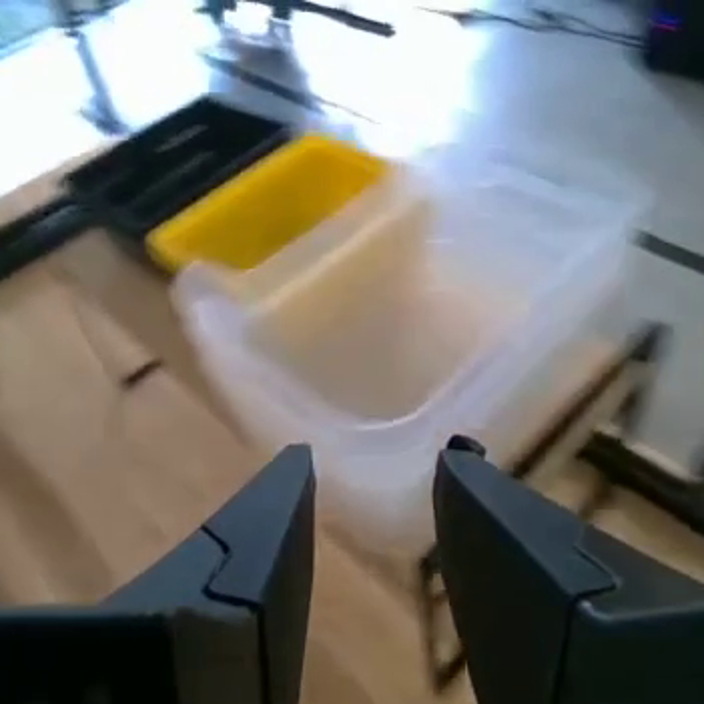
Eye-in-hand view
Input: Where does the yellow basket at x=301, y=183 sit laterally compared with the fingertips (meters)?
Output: left by 0.022
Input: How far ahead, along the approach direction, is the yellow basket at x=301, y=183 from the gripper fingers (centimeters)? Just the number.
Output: 40.2
